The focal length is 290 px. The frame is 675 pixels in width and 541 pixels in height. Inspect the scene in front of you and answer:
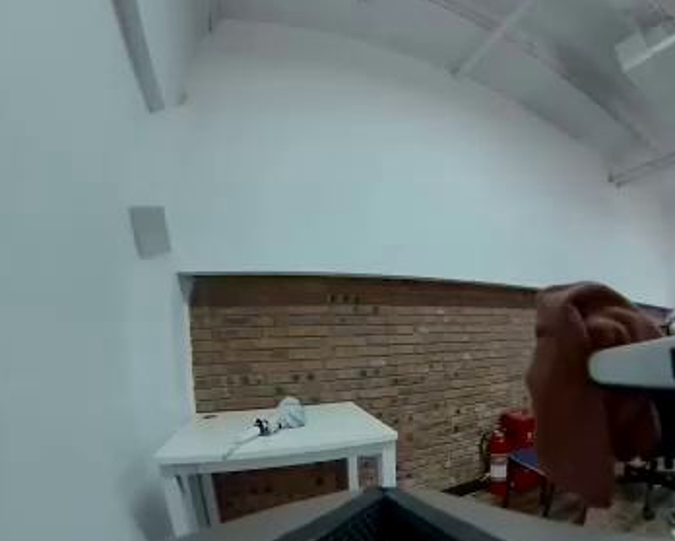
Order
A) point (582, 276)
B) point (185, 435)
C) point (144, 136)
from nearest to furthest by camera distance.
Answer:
point (185, 435)
point (144, 136)
point (582, 276)

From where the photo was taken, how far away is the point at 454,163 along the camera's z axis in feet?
6.432

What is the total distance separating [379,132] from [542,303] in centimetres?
185.9

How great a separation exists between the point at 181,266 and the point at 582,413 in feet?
4.989

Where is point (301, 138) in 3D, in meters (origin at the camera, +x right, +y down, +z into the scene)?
(-0.211, -0.751, 1.679)

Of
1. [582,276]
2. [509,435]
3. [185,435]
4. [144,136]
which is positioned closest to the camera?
[185,435]

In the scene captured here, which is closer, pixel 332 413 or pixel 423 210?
pixel 332 413

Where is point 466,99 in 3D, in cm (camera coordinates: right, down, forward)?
(98.7, -144.4, 219.1)

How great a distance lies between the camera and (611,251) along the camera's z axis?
241.0 centimetres

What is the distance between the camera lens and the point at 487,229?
190.5 cm

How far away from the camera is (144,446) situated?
1.007m

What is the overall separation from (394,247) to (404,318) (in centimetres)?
44.2

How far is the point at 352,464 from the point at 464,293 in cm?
133.6

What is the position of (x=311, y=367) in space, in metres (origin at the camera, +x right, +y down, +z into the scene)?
(-0.151, 0.517, 1.526)

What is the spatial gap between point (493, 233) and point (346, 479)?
1902mm

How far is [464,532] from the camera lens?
54mm

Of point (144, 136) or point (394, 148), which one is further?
point (394, 148)

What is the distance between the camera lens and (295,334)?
1555mm

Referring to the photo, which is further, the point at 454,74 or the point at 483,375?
the point at 454,74

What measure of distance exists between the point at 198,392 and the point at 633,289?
4.283 m

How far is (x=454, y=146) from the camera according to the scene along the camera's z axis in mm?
2003

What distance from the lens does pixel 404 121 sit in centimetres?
192.3

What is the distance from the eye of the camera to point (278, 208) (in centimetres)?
154.5
